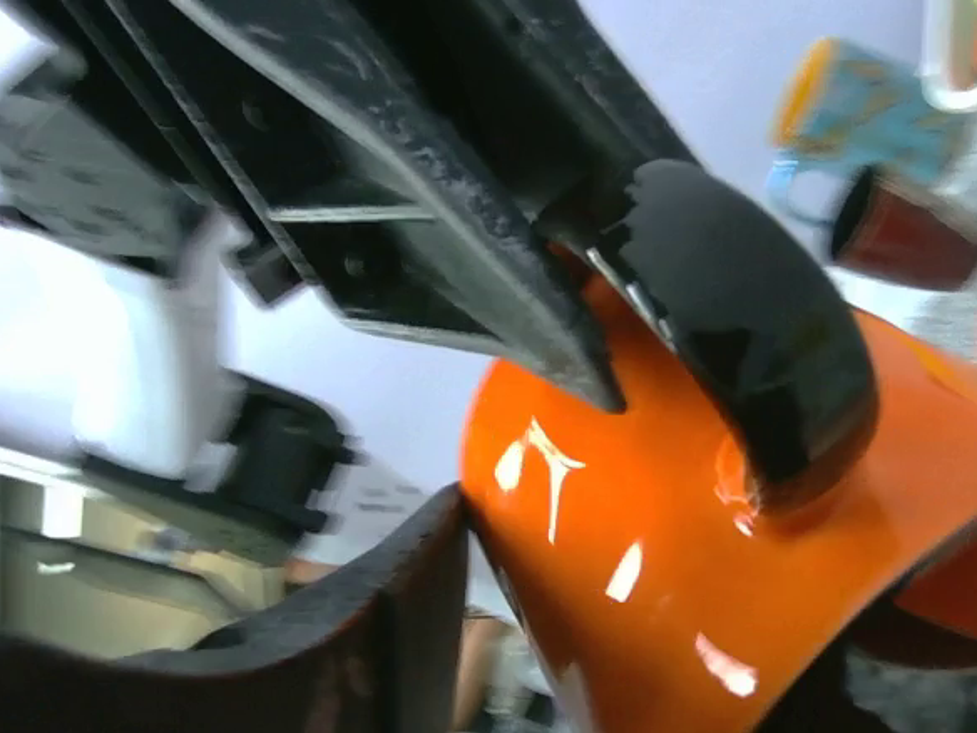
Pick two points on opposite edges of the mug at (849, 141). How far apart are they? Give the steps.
Real span ≈ 12.3 cm
Edges: (779, 111), (938, 179)
Span in pixels = √((938 - 779)² + (179 - 111)²) = 173 px
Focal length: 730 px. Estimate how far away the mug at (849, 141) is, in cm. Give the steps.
Distance = focal length × real span / span in pixels = 730 × 12.3 / 173 = 51.9 cm
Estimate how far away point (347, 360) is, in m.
0.798
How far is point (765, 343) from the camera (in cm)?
8.1
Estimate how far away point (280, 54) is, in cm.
8.8
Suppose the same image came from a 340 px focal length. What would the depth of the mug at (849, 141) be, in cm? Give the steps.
Distance = focal length × real span / span in pixels = 340 × 12.3 / 173 = 24.2 cm
